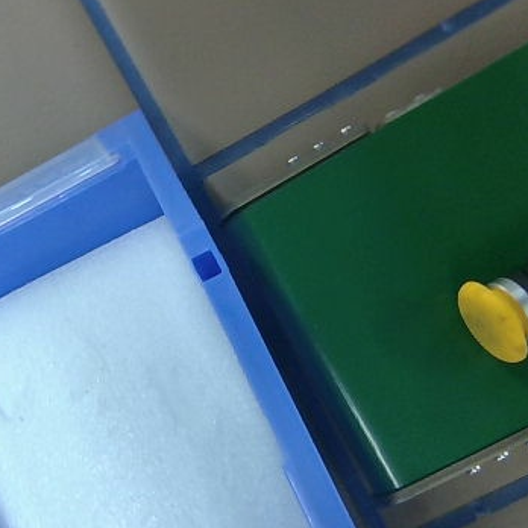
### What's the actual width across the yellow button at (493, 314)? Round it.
The yellow button at (493, 314): about 4 cm.

